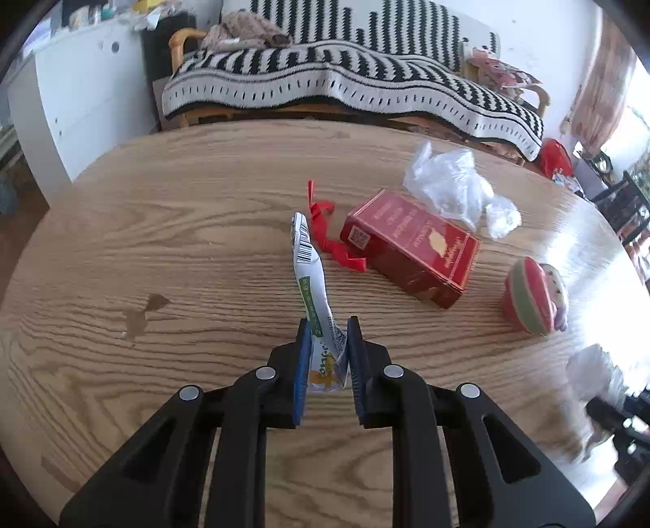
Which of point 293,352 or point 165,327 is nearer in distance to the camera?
point 293,352

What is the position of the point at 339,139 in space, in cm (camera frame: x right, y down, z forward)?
(1.6, -15.1, 27.9)

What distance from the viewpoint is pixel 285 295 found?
153mm

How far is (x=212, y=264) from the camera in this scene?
0.531ft

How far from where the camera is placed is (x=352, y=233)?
0.163m

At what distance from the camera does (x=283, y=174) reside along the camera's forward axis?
0.228 m

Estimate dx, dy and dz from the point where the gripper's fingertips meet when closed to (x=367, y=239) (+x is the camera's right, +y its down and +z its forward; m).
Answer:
(0.026, -0.050, 0.028)

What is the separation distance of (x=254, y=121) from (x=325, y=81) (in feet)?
1.836

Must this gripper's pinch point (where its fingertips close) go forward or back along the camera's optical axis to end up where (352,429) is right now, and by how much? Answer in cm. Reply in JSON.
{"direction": "back", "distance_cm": 2.2}

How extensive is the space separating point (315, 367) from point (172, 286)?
0.113 meters

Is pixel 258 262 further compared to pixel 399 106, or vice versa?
pixel 399 106

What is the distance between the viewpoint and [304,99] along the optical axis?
0.729m

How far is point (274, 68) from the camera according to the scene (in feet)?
2.110

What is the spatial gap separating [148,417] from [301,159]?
0.259m

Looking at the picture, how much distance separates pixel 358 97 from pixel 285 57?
29.8 centimetres

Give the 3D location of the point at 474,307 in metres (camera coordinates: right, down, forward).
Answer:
(0.108, 0.032, 0.158)

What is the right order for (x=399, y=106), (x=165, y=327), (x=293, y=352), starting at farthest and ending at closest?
(x=399, y=106)
(x=165, y=327)
(x=293, y=352)

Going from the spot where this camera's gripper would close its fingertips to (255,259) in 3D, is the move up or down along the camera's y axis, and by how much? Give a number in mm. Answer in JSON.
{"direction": "up", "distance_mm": 37}

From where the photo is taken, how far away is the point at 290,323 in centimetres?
14.3

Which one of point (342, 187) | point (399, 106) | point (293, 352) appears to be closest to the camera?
point (293, 352)

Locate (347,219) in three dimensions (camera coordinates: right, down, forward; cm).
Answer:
(1.4, -2.8, 16.0)

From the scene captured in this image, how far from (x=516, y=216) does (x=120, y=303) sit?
0.352 meters

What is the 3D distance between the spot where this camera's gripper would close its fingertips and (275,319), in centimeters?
3.3

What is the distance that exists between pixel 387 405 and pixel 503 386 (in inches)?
4.90

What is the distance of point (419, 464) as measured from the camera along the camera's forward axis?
0.039 metres

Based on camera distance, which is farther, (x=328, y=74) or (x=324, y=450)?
(x=328, y=74)

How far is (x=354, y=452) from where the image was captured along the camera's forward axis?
0.332ft
